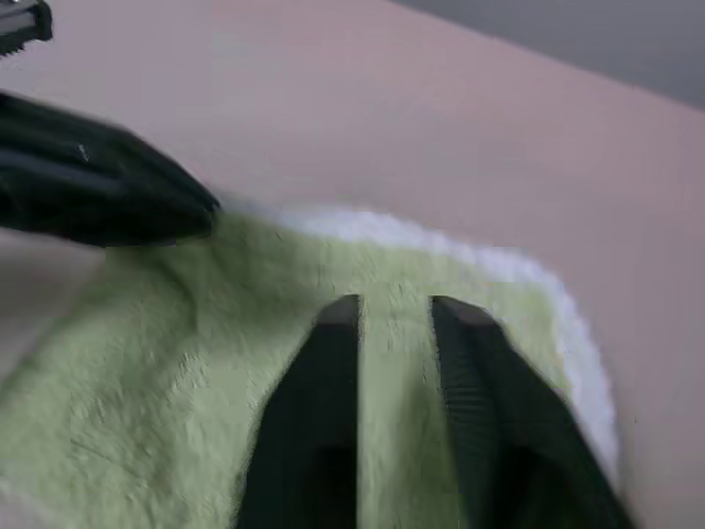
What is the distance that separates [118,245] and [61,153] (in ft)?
0.096

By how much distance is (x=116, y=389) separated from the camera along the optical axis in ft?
0.389

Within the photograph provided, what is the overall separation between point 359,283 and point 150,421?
0.075 metres

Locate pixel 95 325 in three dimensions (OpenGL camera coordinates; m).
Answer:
(-0.077, -0.019, -0.132)

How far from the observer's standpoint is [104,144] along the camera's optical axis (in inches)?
4.61

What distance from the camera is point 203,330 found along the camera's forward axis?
0.138 m

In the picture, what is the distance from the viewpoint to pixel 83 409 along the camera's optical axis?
0.114 m

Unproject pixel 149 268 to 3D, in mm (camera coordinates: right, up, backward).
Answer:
(-68, -1, -150)

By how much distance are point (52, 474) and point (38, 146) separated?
8.4cm

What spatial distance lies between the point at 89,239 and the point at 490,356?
0.117m

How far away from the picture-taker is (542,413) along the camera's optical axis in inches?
2.52

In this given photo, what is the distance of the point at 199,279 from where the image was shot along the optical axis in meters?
0.146

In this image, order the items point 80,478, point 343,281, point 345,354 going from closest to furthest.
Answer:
point 345,354 < point 80,478 < point 343,281

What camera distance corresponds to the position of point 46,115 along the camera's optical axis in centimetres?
11.8

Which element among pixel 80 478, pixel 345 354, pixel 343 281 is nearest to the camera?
pixel 345 354

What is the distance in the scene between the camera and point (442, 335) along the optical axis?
0.088 meters

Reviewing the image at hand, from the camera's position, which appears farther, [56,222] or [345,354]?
[56,222]

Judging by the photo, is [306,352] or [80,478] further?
[80,478]

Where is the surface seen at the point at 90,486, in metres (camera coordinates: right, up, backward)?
(-0.063, -0.055, -0.106)

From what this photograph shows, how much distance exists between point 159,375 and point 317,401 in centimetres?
7.9

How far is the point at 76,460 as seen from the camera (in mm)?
108

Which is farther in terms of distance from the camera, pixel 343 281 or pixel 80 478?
pixel 343 281

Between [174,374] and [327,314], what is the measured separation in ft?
0.215
